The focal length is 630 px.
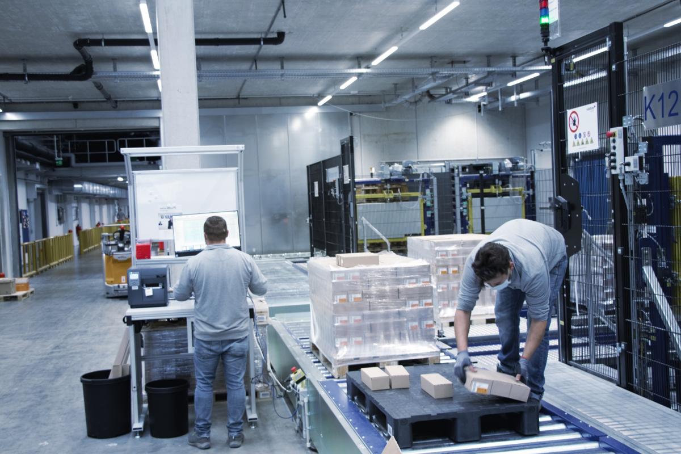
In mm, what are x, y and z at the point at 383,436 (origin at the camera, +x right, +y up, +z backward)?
(258, -1245, -3727)

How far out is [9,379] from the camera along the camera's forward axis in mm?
7516

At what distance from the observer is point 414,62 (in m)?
16.6

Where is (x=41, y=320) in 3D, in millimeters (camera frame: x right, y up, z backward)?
(-5501, -1715, -11500)

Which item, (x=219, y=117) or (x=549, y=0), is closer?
(x=549, y=0)

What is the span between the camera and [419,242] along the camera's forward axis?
25.1ft

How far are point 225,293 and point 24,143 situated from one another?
1845cm

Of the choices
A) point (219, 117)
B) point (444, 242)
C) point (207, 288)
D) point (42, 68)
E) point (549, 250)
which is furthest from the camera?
point (219, 117)

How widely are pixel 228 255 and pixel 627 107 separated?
3.20 metres

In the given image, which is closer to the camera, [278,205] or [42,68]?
[42,68]

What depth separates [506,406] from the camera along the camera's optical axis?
3.65 m

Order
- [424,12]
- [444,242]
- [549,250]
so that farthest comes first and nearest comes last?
1. [424,12]
2. [444,242]
3. [549,250]

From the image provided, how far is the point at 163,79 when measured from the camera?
7207 mm

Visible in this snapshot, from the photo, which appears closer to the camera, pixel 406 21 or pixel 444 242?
pixel 444 242

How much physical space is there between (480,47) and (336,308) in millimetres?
11624

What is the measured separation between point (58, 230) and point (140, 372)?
1155 inches

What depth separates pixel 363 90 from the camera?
1950 centimetres

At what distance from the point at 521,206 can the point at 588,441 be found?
36.3 ft

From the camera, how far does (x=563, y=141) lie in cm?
530

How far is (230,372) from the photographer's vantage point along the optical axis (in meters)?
5.12

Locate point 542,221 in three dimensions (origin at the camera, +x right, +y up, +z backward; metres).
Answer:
(5.29, 0.14, -16.42)

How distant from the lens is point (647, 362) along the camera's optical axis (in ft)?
15.2

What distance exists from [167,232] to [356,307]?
212 centimetres
